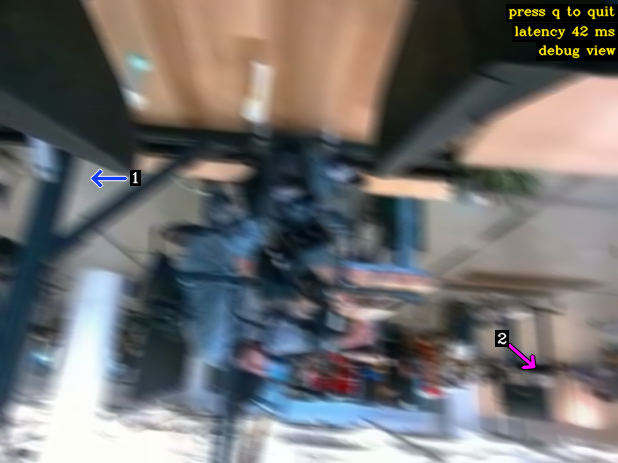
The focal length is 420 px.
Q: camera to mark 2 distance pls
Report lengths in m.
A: 5.05m.
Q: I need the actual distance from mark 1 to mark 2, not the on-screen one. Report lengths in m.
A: 5.11m.
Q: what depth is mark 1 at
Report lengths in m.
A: 2.86m.
